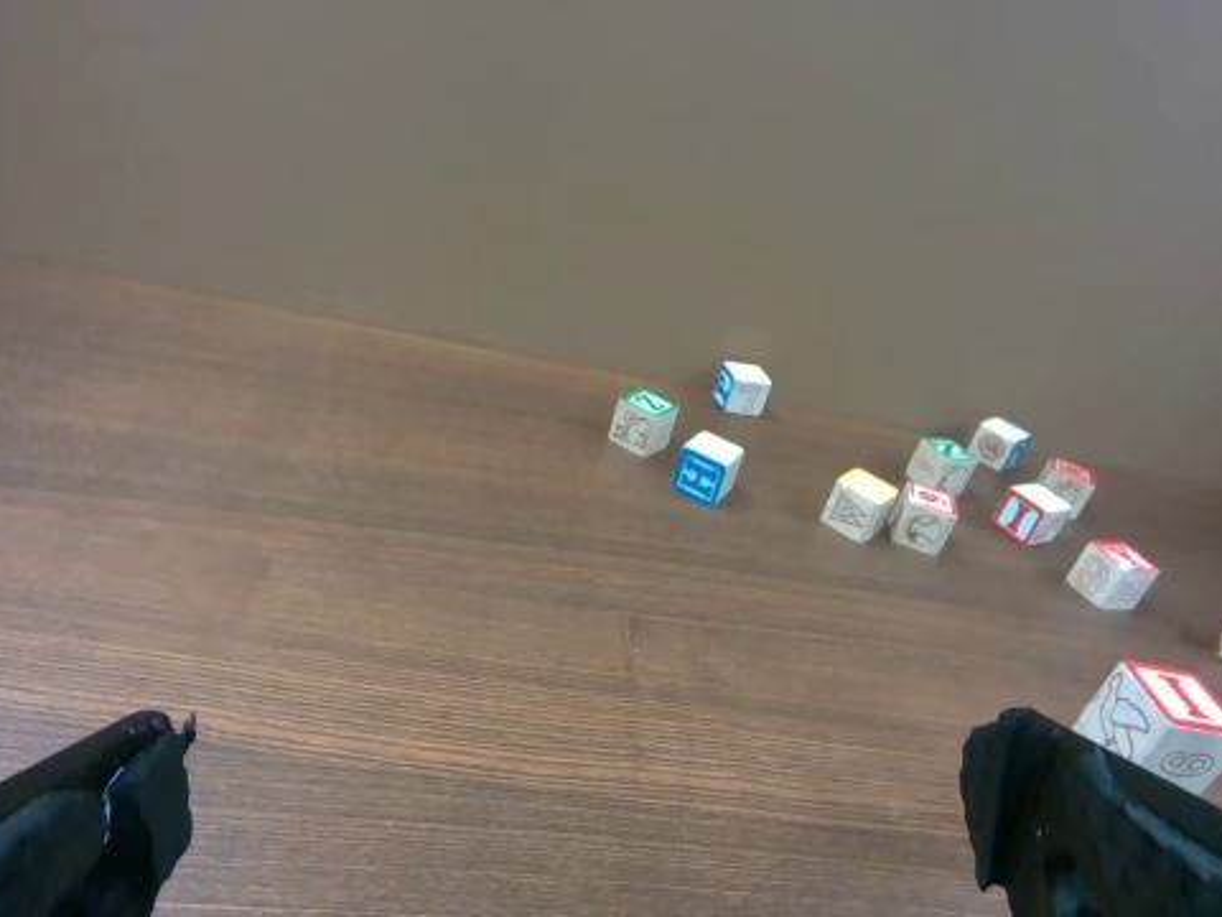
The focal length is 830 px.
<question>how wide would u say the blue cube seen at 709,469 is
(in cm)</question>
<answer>3.7 cm</answer>
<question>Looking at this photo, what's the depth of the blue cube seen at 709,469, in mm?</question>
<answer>490 mm</answer>
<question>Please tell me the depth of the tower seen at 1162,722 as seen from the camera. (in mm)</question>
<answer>274 mm</answer>
